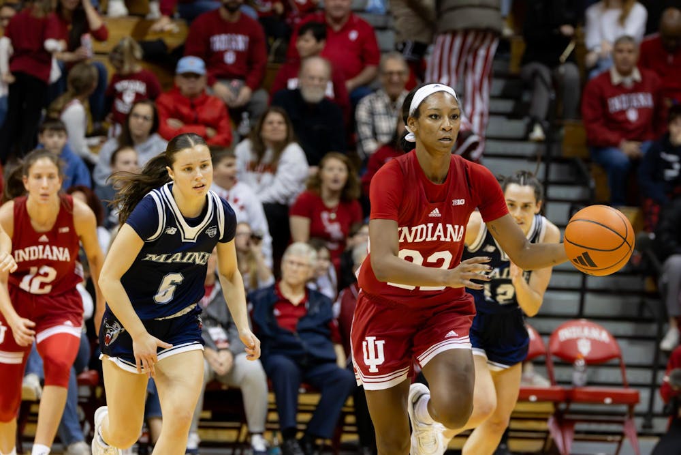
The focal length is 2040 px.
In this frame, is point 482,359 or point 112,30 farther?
point 112,30

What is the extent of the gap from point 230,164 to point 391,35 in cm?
624

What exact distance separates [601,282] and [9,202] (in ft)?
27.1

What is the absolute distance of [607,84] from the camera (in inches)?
799

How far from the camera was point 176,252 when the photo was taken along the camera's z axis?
10203mm

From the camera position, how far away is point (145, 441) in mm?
14828

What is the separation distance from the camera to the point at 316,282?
55.1 ft

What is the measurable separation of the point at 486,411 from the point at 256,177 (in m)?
7.41

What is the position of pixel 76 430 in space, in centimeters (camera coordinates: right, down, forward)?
(-180, 138, 1391)

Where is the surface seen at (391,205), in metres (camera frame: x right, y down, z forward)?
(0.23, -0.10, 9.24)

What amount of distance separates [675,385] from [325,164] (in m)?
4.54

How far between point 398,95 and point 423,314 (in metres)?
9.62

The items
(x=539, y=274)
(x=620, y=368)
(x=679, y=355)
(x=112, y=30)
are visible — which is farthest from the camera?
(x=112, y=30)

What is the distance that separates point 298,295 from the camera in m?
15.9

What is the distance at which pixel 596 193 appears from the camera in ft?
67.9

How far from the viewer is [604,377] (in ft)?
58.0

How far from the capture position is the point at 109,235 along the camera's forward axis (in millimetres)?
16203

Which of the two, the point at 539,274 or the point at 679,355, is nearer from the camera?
the point at 539,274

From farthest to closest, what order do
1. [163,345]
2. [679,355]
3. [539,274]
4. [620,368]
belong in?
[620,368] > [679,355] > [539,274] > [163,345]

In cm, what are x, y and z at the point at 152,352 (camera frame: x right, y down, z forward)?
(-89, 59, 967)

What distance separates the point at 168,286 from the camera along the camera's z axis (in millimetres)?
10383

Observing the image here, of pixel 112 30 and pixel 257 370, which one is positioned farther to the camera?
pixel 112 30

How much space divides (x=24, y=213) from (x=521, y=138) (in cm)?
951
